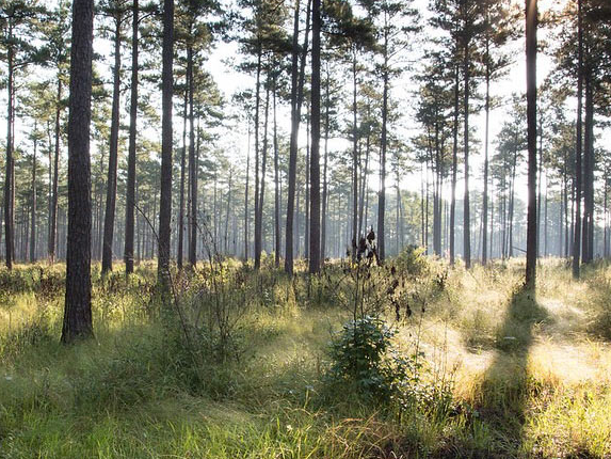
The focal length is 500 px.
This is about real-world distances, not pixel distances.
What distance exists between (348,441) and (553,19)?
1623 centimetres

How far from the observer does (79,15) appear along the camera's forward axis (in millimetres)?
6595

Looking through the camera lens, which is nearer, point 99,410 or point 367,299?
point 99,410

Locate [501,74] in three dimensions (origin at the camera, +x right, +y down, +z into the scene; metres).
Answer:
(8.99, -7.25, 25.37)

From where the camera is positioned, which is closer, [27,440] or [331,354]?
[27,440]

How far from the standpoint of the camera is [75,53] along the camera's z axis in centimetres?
658

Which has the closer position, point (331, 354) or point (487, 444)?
point (487, 444)

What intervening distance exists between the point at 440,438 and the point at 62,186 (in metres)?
50.8

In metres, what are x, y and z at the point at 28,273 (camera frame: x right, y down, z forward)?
(-9.59, 1.53, 15.87)

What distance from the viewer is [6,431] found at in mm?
3401

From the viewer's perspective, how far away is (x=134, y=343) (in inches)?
220

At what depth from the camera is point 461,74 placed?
24.7 metres

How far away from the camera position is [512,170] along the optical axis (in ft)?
147

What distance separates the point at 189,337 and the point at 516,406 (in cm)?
322

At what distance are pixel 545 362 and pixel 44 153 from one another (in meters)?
37.9

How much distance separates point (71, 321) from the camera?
255 inches

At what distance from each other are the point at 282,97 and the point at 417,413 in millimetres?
23505

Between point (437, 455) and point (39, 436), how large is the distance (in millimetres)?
2787

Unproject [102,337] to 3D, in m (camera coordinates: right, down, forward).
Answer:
(-2.80, 1.48, 6.40)

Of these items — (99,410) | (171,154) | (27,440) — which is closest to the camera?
(27,440)

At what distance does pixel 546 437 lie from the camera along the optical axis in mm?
3854

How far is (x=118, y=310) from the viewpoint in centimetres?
824

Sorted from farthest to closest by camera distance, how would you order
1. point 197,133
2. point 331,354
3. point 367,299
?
1. point 197,133
2. point 367,299
3. point 331,354
